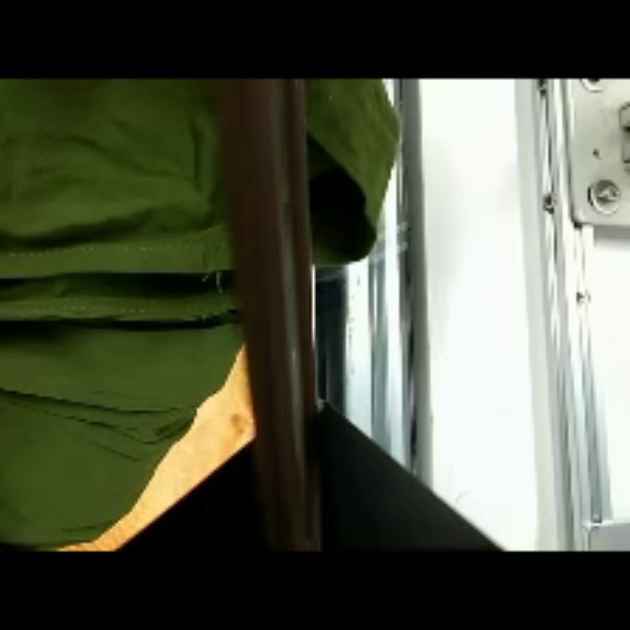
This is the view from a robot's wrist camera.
Q: What's the camera depth reading for the spot at x=364, y=285?
A: 33.4 centimeters
Q: Camera distance of the spot at x=510, y=156?
A: 36.2 centimeters
Q: What distance separates the spot at x=580, y=451 from the camera?
A: 34.7 centimeters
Q: Is the spot at x=74, y=431 nearer the camera than the spot at x=426, y=440, or is it the reverse?
A: the spot at x=74, y=431
Q: What depth would a depth sensor at the camera report for the spot at x=547, y=237?
A: 35.9 centimeters
Q: Camera distance of the spot at x=600, y=459?
A: 34.8 centimeters
